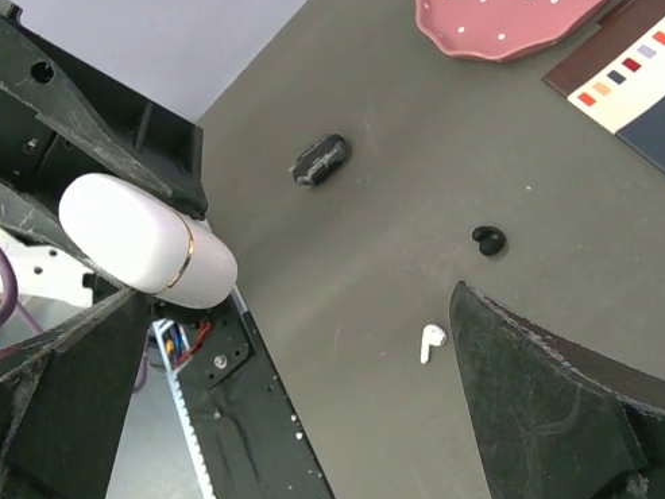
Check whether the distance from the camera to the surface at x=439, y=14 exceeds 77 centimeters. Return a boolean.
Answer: false
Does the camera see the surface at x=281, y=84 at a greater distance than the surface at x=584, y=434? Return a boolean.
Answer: true
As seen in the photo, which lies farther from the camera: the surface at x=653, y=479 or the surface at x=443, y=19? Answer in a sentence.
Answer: The farther one is the surface at x=443, y=19.
